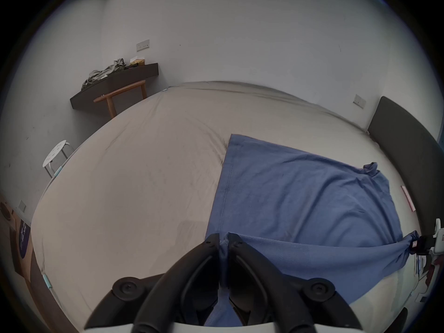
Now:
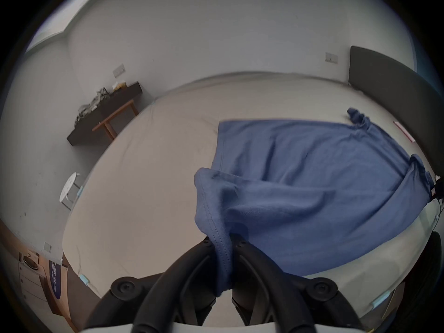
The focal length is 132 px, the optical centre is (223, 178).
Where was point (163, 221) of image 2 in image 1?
[127, 271]
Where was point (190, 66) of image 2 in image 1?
[215, 64]
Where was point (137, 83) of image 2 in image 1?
[156, 64]
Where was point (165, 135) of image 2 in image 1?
[159, 140]
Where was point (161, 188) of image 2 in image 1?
[131, 224]
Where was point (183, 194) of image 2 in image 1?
[155, 246]
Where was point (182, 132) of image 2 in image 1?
[179, 144]
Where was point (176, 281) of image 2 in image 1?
on the gripper
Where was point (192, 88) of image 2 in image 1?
[209, 88]
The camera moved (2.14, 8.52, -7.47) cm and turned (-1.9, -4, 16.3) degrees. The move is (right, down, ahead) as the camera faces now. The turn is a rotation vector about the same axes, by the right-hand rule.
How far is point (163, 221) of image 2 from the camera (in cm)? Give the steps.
In image 1: (127, 271)
Lens distortion: too large to triangulate
Estimated depth ≈ 21.3 cm
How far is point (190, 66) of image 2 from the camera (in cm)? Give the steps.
In image 1: (215, 64)
Lens distortion: too large to triangulate
Estimated depth ≈ 90.8 cm
